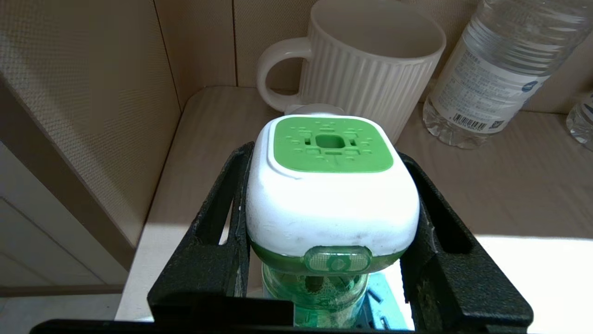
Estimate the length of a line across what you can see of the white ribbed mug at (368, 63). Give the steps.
Real size ~ 10.6 cm
Endpoints: (282, 40), (428, 80)
Apparent size = sqrt((428 - 282)**2 + (80 - 40)**2) = 151 px
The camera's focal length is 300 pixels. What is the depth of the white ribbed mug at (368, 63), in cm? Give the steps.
Distance = focal length * real size / apparent size = 300 * 10.6 / 151 = 21.1 cm
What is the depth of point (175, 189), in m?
0.230
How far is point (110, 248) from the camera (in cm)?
19.2
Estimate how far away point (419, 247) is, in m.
0.082
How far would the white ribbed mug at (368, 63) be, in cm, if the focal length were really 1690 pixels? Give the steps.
Distance = focal length * real size / apparent size = 1690 * 10.6 / 151 = 118.6 cm
